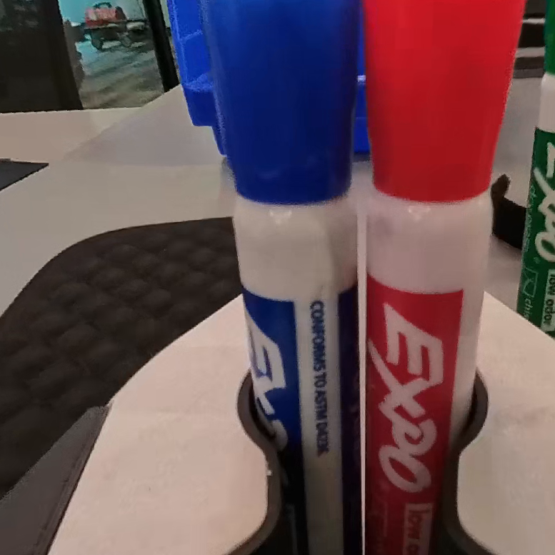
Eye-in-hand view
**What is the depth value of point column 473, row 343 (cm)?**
8.1 centimeters

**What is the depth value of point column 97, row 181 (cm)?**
42.9 centimeters

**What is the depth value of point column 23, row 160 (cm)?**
66.7 centimeters

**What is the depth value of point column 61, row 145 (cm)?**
70.8 centimeters

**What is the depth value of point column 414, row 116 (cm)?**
6.6 centimeters

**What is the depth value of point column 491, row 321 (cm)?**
10.5 centimeters

